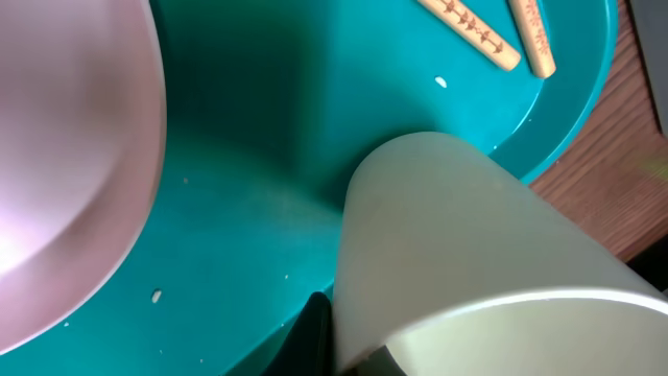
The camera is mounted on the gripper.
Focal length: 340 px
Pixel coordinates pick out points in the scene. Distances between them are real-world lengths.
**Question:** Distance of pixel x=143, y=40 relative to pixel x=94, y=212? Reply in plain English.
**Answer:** Looks like 5.8 centimeters.

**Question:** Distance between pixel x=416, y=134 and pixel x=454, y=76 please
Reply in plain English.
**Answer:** Looks like 2.5 centimeters.

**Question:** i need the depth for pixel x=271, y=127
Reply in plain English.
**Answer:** The depth is 11.5 centimeters.

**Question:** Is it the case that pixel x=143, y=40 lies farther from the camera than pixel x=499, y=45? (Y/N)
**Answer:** N

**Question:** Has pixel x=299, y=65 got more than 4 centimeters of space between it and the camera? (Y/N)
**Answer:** Y

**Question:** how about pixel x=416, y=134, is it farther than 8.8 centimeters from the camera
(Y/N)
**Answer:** Y

